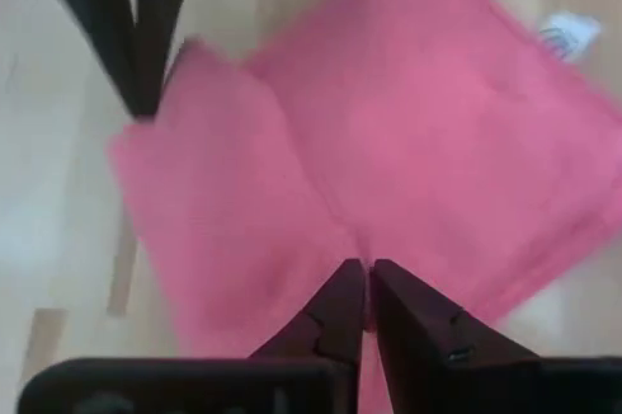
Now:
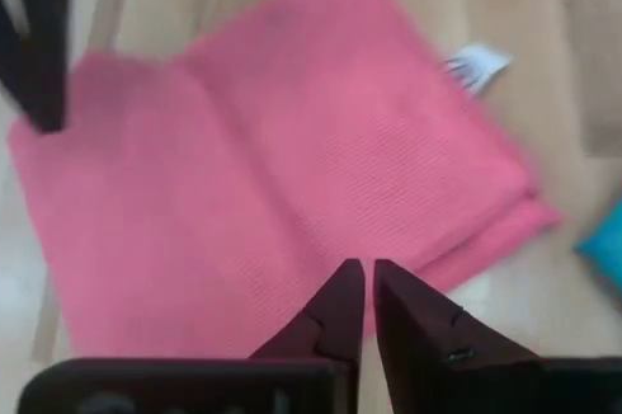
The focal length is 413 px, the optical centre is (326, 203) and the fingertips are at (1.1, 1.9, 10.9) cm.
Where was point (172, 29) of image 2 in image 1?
[241, 27]
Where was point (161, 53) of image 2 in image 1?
[231, 50]
